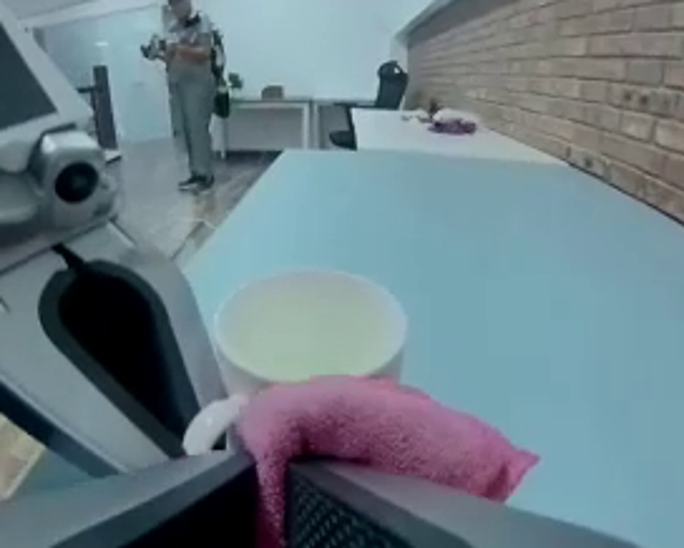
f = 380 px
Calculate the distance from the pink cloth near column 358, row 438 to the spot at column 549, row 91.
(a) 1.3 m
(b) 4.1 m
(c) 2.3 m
a

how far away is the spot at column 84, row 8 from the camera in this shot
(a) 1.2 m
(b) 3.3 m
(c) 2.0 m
b

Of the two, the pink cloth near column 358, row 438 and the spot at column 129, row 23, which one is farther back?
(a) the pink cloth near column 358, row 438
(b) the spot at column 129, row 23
b

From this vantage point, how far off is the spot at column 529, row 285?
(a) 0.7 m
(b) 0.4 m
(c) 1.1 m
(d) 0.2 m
b

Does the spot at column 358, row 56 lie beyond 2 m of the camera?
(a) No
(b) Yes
b

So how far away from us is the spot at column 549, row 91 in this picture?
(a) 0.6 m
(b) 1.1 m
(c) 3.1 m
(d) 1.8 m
b

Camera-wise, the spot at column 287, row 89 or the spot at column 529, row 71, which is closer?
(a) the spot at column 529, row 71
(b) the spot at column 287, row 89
a

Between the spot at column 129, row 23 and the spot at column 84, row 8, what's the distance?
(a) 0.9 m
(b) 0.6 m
b

